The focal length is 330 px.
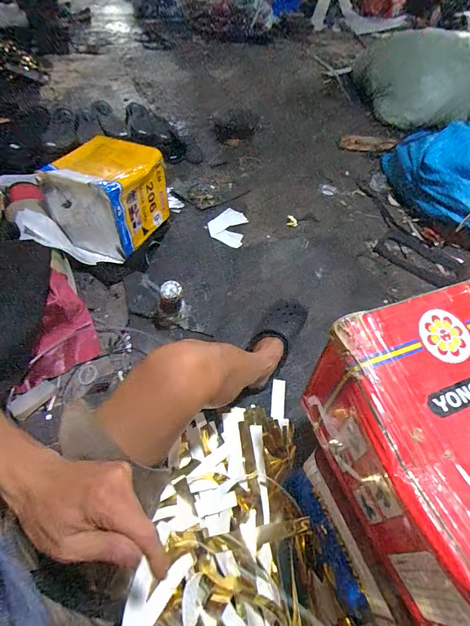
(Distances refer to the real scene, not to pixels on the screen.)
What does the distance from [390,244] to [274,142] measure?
2.471 ft

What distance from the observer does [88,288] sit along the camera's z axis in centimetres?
94.5

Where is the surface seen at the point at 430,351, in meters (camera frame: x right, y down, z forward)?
(0.226, 0.044, 0.383)

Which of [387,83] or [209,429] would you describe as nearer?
[209,429]

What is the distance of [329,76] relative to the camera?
198.5 cm

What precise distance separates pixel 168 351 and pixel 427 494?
299 mm

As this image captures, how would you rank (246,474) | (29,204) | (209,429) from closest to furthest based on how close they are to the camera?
(246,474) < (209,429) < (29,204)

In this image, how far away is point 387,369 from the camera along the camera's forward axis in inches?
14.41

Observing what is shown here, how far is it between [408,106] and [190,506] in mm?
1947

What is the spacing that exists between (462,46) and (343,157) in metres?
0.669

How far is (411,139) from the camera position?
1297 millimetres

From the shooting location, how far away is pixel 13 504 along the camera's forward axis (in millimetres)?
277

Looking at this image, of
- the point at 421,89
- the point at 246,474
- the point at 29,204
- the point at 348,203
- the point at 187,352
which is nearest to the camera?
the point at 187,352

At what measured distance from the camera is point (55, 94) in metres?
1.714

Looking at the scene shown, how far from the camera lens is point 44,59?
5.043 ft

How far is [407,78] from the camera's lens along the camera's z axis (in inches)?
62.08

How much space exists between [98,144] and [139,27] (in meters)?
1.634

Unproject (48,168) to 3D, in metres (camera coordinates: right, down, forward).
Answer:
(-0.472, -0.366, 0.837)

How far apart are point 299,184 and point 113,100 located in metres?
1.109

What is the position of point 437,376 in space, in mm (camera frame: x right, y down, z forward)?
(227, 71, 370)

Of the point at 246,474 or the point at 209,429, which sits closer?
the point at 246,474

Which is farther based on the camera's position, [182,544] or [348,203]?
[348,203]

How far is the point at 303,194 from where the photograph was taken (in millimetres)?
1372
